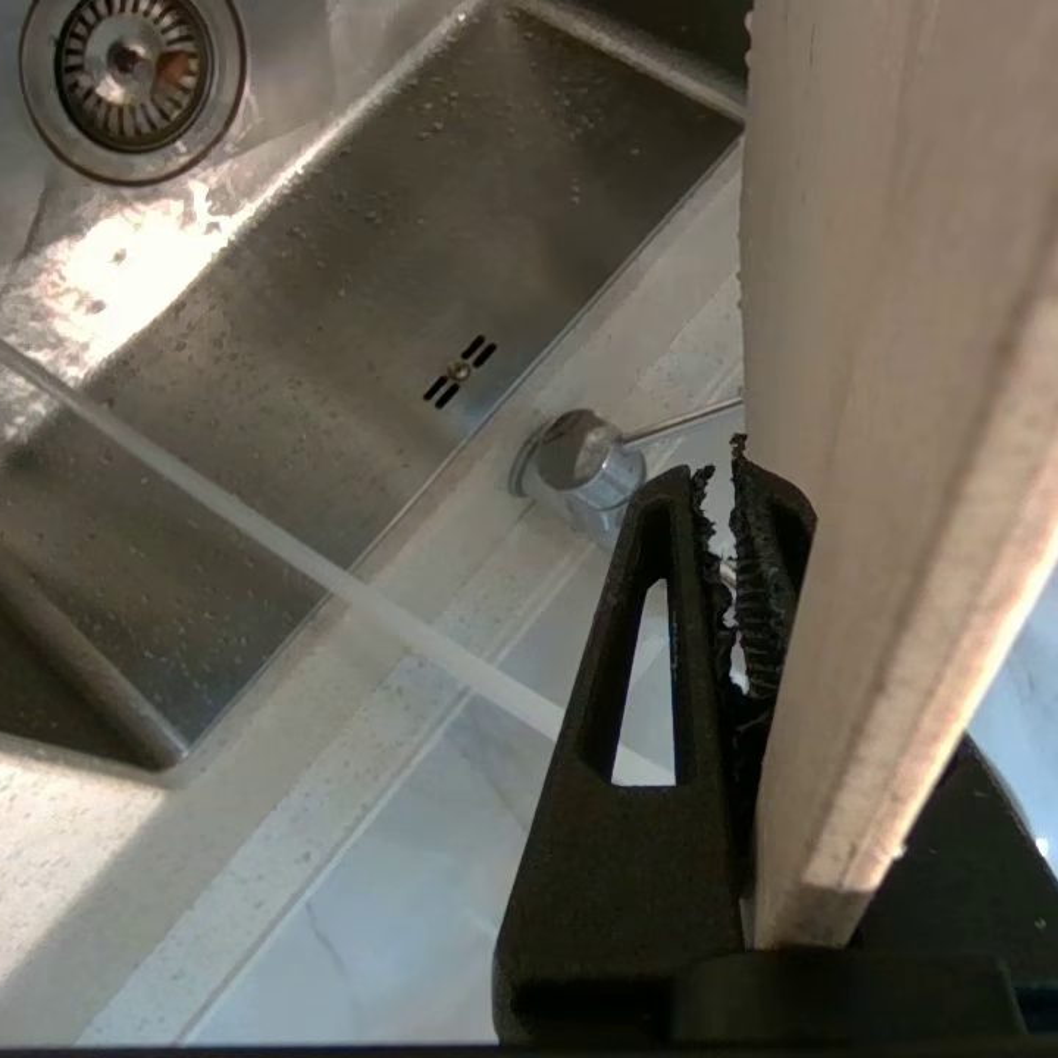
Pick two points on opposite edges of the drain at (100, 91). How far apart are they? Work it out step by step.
Actual size: about 11.0 cm
Endpoints: (24, 91), (240, 91)
Size in pixels = 240 - 24 = 216 px
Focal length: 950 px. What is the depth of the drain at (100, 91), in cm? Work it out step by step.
Distance from the camera = focal length * actual size / size in pixels = 950 * 11.0 / 216 = 48.4 cm
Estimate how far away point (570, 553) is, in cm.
59.3
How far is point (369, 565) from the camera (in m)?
0.498
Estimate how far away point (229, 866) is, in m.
0.535
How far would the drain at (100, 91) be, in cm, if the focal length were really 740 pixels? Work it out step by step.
Distance from the camera = focal length * actual size / size in pixels = 740 * 11.0 / 216 = 37.7 cm
